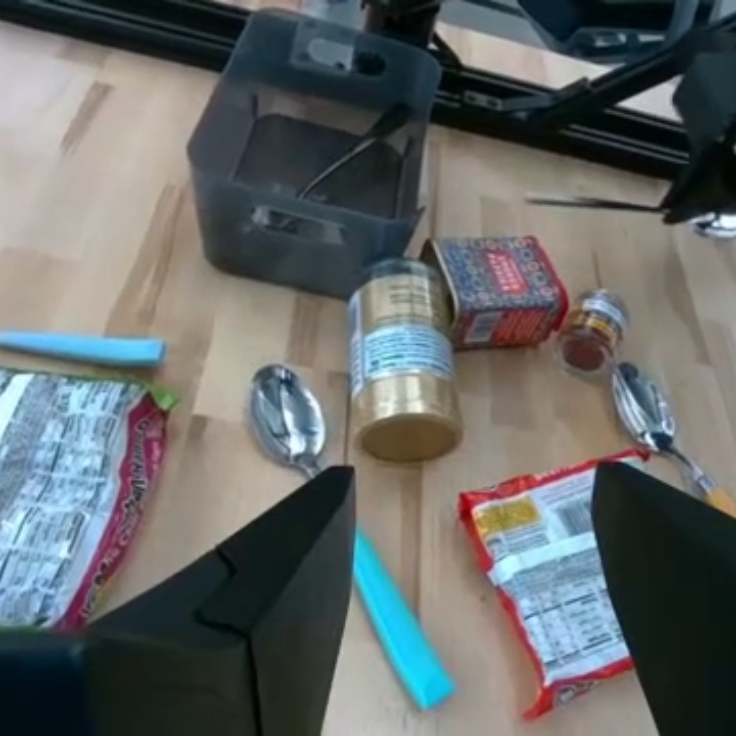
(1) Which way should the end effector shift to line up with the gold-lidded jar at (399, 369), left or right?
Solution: left
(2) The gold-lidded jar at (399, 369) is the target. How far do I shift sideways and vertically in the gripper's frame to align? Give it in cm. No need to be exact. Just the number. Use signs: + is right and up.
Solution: [-2, -6]
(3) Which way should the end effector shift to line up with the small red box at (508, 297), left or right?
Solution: right
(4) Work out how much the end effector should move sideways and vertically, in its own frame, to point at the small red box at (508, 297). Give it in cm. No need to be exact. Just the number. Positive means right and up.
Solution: [5, -4]
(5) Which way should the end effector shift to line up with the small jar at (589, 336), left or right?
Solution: right
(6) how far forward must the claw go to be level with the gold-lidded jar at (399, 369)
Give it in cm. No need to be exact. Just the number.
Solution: 23
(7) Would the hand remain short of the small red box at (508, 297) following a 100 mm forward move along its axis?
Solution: yes
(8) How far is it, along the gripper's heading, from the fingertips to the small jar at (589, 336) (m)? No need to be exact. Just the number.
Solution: 0.32
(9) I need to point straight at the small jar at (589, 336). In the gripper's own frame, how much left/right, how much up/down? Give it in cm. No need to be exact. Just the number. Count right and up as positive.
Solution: [10, -7]
